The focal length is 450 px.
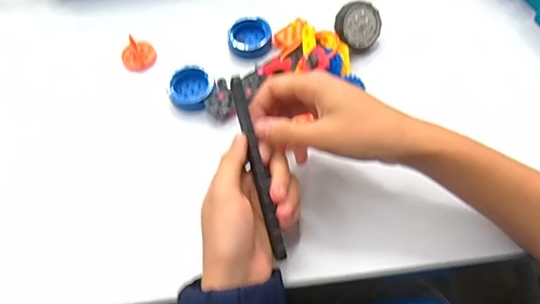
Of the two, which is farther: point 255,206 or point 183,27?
point 183,27

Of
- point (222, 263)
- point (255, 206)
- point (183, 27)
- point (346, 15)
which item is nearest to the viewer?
point (222, 263)

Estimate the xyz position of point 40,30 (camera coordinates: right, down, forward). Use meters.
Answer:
(-0.264, -0.140, 0.536)

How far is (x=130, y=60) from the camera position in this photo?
49.6 cm

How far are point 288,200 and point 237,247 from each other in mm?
54

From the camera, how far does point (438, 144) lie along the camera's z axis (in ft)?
1.07

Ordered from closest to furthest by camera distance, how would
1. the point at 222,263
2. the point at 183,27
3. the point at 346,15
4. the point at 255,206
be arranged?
the point at 222,263 → the point at 255,206 → the point at 346,15 → the point at 183,27

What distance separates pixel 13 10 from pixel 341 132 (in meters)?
0.44

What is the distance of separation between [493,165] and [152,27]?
39.3 cm

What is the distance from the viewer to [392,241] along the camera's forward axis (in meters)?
0.39

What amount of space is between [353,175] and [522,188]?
0.470ft

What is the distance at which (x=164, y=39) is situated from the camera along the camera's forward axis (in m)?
0.52

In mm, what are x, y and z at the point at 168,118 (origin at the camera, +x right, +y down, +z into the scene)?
(-103, -34, 466)

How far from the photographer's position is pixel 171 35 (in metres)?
0.52

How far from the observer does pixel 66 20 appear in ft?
1.79

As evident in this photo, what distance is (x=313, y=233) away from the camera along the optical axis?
395mm

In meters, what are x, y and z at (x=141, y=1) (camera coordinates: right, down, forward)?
(-0.154, -0.180, 0.556)

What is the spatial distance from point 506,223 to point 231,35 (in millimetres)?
328

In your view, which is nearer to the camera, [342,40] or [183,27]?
[342,40]

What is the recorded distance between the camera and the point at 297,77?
13.95 inches

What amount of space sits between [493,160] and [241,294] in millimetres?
206

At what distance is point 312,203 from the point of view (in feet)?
1.33

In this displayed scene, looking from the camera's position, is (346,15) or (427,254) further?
(346,15)
